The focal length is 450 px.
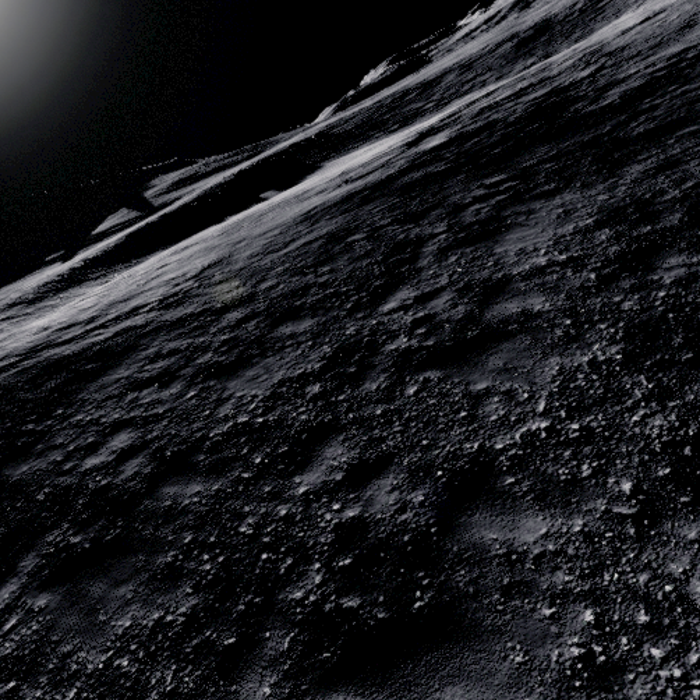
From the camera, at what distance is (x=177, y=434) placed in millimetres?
7010

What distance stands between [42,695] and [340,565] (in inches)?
130

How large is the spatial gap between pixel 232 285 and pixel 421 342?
6.94m

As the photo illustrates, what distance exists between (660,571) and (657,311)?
3787mm

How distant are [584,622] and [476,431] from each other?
2224 mm

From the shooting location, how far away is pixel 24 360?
1221 centimetres

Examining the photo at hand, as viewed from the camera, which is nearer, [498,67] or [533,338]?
[533,338]

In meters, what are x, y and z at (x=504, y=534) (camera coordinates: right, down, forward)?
(1.42, 1.72, 4.16)

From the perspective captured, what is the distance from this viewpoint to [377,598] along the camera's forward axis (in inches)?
157

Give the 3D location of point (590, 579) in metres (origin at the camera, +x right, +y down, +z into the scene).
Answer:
(1.94, 1.87, 3.66)

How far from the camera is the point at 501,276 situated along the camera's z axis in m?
8.19

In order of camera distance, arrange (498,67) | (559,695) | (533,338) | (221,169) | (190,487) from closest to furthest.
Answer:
1. (559,695)
2. (190,487)
3. (533,338)
4. (498,67)
5. (221,169)

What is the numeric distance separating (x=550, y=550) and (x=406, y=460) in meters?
1.75

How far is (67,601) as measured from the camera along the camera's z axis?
488 cm

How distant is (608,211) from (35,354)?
1469 cm

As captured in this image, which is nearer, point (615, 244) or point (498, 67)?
point (615, 244)

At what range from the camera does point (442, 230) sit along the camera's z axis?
10779mm

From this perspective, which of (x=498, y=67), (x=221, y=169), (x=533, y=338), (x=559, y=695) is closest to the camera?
(x=559, y=695)

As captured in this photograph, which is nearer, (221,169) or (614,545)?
(614,545)

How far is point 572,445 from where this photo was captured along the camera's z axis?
479 centimetres

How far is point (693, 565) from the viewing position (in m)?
3.56

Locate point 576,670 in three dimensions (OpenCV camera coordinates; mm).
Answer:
(1619, 2307, 3187)

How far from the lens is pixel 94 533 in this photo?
5.68 m
